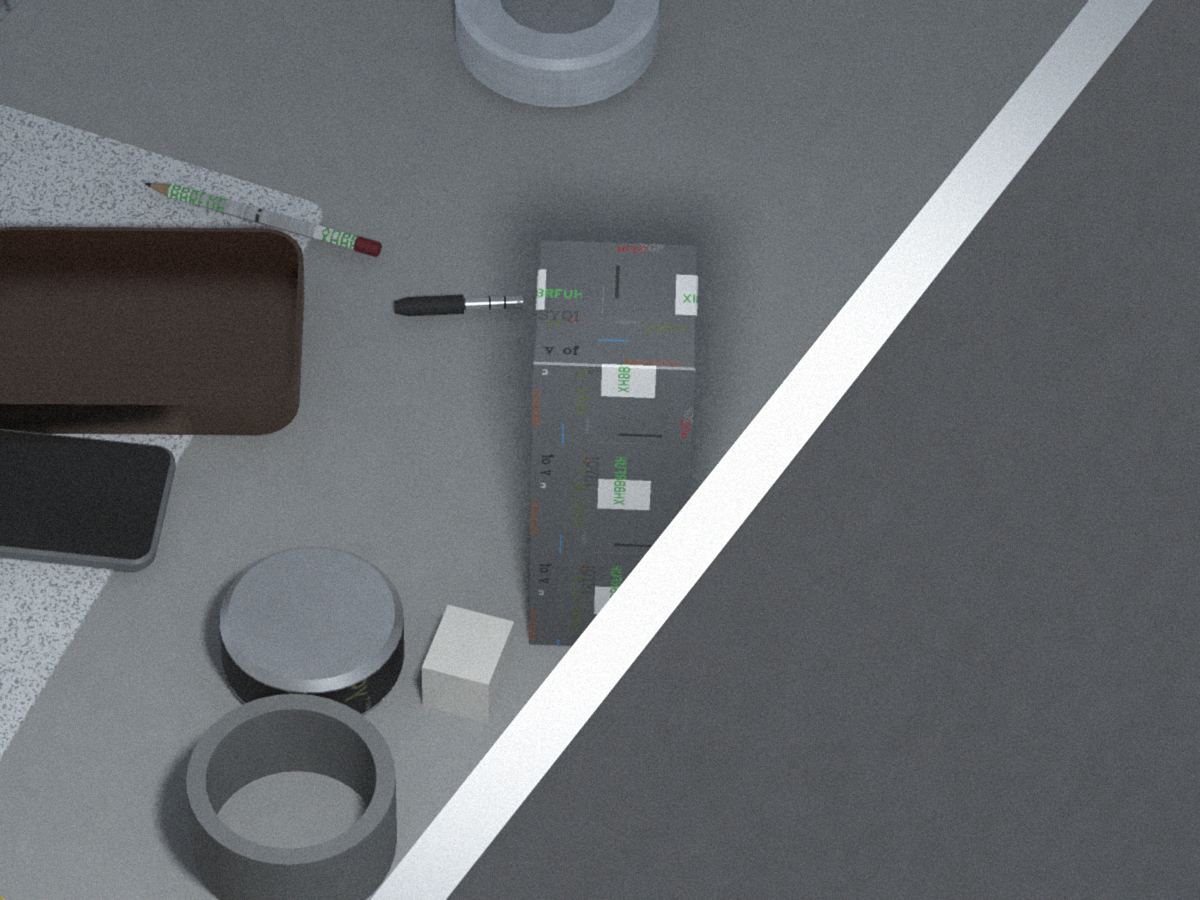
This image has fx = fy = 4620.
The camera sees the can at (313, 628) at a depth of 2.1 metres.
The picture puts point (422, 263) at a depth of 2.3 metres.
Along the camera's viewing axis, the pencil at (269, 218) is 2.3 metres out.
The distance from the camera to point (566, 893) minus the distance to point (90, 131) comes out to -0.8 metres.
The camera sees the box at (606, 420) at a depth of 2.0 metres.
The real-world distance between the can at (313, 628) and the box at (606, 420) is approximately 0.2 metres.
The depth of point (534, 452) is 2.1 metres.
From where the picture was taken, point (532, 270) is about 2.3 metres away.
